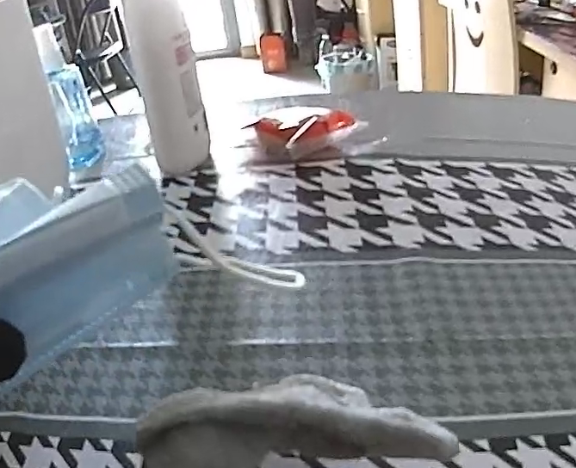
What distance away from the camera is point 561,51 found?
748mm

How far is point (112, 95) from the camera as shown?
125.17 inches

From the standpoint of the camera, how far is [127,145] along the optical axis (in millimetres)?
442

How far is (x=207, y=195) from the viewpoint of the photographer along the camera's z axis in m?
0.35

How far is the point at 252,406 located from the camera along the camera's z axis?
3.62 inches

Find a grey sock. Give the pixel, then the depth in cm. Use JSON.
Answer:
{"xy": [260, 434], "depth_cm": 9.4}

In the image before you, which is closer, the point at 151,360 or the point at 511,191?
the point at 151,360

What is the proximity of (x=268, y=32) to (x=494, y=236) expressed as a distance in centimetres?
344.9

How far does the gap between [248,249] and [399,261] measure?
83mm

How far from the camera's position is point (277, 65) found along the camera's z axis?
325.5cm

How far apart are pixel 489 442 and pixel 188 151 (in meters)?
0.28

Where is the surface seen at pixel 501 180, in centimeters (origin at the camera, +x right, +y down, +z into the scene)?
(15.0, -4.2, 34.9)

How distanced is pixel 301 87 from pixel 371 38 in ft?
1.93

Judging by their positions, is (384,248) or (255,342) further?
(384,248)

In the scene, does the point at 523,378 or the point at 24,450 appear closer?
the point at 24,450

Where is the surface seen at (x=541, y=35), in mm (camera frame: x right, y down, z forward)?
(467, -372, 831)

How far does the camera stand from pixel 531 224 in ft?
0.99

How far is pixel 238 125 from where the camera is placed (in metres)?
0.46
